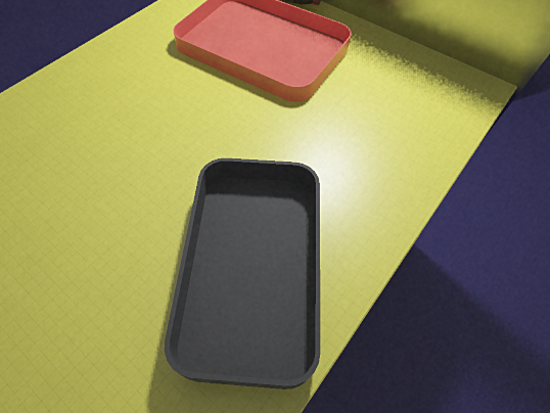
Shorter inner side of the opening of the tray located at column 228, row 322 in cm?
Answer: 18.1
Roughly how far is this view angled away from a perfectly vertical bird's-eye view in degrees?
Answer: 31
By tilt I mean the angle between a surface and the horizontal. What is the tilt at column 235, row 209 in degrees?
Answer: 0
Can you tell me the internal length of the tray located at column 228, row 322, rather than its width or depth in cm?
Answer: 31.8
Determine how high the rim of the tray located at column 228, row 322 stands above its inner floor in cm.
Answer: 4.7
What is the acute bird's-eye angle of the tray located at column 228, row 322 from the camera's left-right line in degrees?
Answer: 87
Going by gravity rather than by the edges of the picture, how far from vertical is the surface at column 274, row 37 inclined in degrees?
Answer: 90
